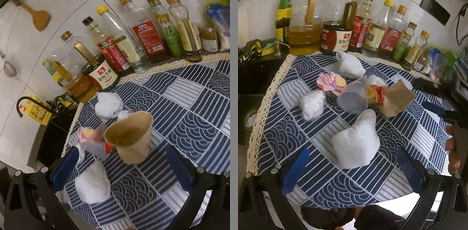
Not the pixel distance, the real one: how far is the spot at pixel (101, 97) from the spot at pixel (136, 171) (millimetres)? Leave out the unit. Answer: 201
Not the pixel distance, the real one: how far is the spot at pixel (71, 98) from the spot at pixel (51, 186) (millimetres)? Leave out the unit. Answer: 481
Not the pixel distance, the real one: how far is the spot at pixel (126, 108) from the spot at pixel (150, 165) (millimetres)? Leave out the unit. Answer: 158
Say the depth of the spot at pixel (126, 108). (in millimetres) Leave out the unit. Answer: 282
